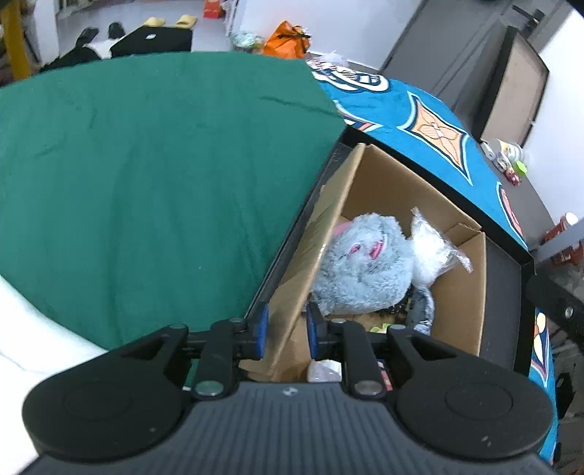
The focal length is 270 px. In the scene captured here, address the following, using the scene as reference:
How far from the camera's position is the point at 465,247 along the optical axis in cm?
22.9

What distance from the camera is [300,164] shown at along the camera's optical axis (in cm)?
31.9

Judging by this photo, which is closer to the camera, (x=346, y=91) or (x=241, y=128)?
(x=241, y=128)

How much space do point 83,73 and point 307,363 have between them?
0.548 m

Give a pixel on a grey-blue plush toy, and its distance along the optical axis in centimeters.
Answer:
(361, 263), 18.8 centimeters

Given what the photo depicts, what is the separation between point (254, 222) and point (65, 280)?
200 mm

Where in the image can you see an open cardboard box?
[464,292]

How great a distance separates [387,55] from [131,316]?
5.786 feet

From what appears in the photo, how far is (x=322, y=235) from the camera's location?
0.165 m

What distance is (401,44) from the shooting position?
1162 mm

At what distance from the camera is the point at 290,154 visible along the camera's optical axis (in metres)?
0.322

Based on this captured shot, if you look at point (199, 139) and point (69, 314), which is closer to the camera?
point (69, 314)

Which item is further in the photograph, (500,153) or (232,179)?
(500,153)

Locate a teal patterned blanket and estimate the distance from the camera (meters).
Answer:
(420, 110), 0.479 meters

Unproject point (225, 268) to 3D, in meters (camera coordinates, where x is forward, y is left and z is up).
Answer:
(0.241, 0.057, -0.022)

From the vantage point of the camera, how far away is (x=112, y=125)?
276 millimetres

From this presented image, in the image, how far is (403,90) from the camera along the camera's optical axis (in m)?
0.498

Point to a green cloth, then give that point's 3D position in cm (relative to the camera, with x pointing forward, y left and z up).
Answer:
[146,183], at (25.6, 15.0, 6.4)

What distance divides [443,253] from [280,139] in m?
0.235

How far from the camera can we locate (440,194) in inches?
8.48

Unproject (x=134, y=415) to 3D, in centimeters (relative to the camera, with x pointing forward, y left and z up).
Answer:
(4.4, 3.4, -3.8)

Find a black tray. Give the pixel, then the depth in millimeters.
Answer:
[504,292], 320 millimeters
